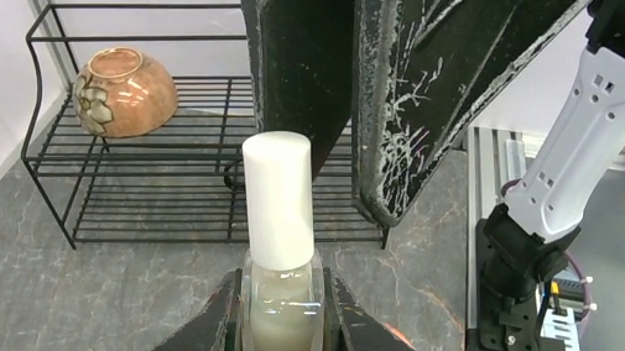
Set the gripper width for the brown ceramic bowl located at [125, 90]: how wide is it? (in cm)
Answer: About 12.4 centimetres
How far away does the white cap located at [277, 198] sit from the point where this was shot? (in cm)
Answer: About 11.2 centimetres
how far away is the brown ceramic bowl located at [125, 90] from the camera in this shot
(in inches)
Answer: About 22.3 inches
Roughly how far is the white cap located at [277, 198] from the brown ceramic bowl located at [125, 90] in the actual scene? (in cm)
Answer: About 51.6 centimetres
